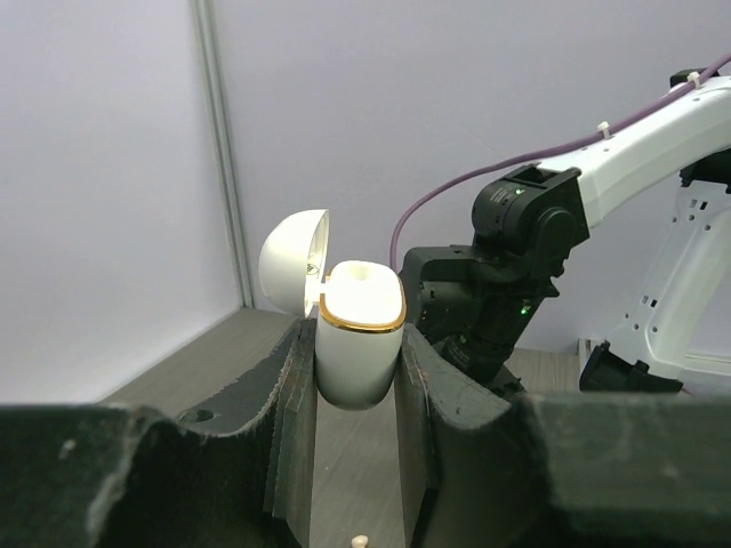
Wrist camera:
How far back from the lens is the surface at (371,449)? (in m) 0.577 meters.
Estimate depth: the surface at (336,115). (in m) 0.833 meters.
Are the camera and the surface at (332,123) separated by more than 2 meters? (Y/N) N.
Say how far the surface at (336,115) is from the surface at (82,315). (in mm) 552 millimeters.
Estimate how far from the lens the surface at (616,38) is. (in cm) 62.8 centimeters.
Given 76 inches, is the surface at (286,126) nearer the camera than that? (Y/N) Y.
